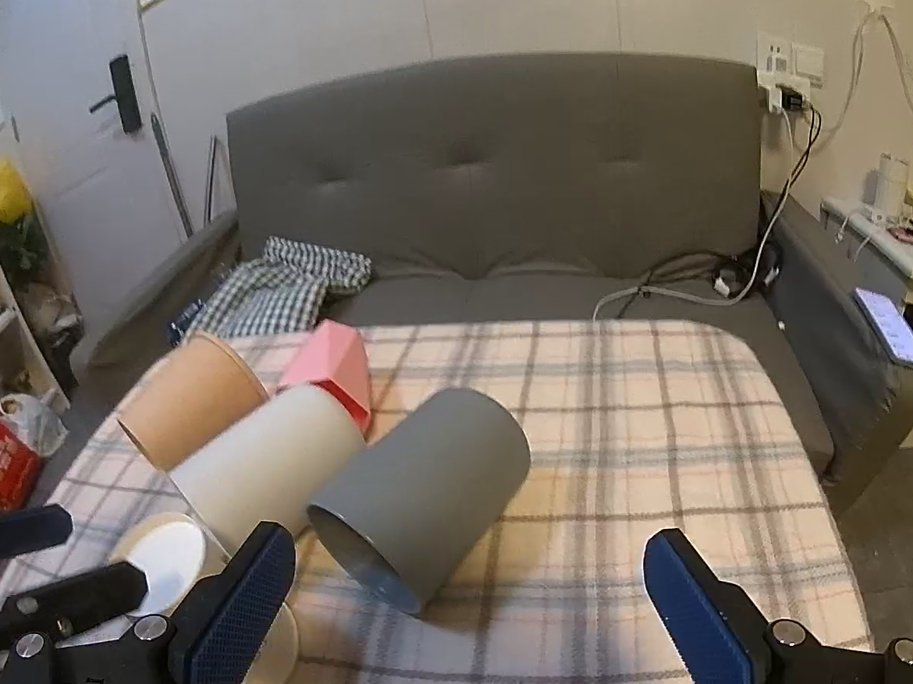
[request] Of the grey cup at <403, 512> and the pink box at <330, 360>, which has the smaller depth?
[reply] grey cup
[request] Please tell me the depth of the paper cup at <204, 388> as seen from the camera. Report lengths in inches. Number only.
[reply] 10.8
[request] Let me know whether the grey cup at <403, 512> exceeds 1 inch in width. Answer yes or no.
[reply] Yes.
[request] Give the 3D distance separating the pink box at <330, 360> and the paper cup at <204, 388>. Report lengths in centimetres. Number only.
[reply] 8.6
